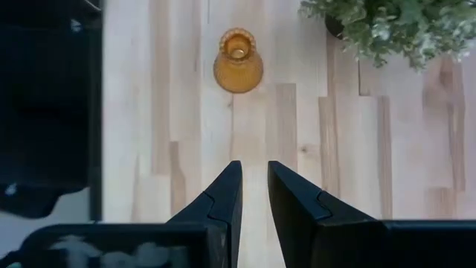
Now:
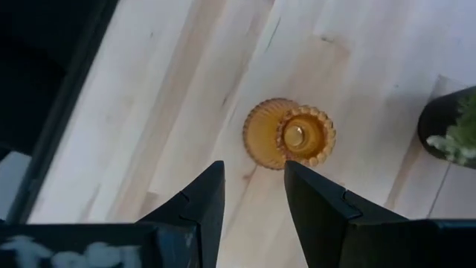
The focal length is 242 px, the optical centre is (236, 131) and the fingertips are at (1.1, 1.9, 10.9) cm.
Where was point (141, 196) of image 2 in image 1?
[167, 146]
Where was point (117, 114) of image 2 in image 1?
[131, 100]
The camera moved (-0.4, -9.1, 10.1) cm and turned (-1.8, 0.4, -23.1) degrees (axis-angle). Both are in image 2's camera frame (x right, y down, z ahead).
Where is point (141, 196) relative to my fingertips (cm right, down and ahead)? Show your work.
Same point in image 1: (167, 146)
Lens distortion: small
With the camera's turn undone = (167, 146) rotated by (1.8, -0.4, 23.1) degrees = (166, 110)
Disparity in y = 110 − 196 = -86 px
Pixels from centre = 110 − 131 = -21 px
Depth = (focal length × move down − pixels from centre × move ahead) ÷ disparity = (242 × (-9.1) − (-21) × 10.1) ÷ (-86) = (-2202.2 − (-212.1)) ÷ (-86) = -1990.1 ÷ (-86) = 23.1 cm
Right of the camera = (x − centre x) × depth ÷ focal length = (141 − 236) × 23.1 ÷ 242 = -9.1 cm
Down from the camera = (y − centre y) × depth ÷ focal length = (196 − 131) × 23.1 ÷ 242 = 6.2 cm
From the fingertips = (right, down, depth) − fingertips = (-9.1, 6.2, 23.1) − (1.1, 1.9, 10.9) = (-10.2, 4.3, 12.2) cm
Between the fingers? no
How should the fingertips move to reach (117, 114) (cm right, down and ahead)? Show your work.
Same point in image 1: (131, 100)
Lens distortion: small
With the camera's turn undone = (131, 100) rotated by (1.8, -0.4, 23.1) degrees = (151, 53)
Disparity in y = 53 − 114 = -61 px
Pixels from centre = 53 − 131 = -78 px
Depth = (focal length × move down − pixels from centre × move ahead) ÷ disparity = (242 × (-9.1) − (-78) × 10.1) ÷ (-61) = (-2202.2 − (-787.8)) ÷ (-61) = -1414.4 ÷ (-61) = 23.2 cm
Right of the camera = (x − centre x) × depth ÷ focal length = (117 − 236) × 23.2 ÷ 242 = -11.4 cm
Down from the camera = (y − centre y) × depth ÷ focal length = (114 − 131) × 23.2 ÷ 242 = -1.6 cm
From the fingertips = (right, down, depth) − fingertips = (-11.4, -1.6, 23.2) − (1.1, 1.9, 10.9) = (-12.5, -3.5, 12.3) cm
Between the fingers? no
